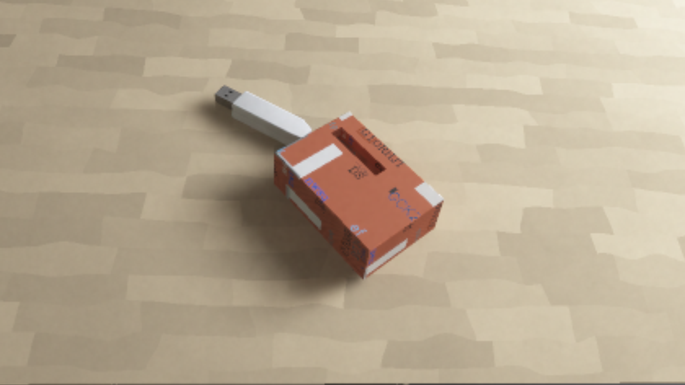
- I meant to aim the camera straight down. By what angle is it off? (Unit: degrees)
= 37
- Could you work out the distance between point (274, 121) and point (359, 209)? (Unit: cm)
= 7
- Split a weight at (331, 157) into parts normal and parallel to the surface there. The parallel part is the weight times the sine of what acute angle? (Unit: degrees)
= 0
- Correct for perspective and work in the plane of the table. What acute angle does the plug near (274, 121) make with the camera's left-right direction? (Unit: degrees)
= 31
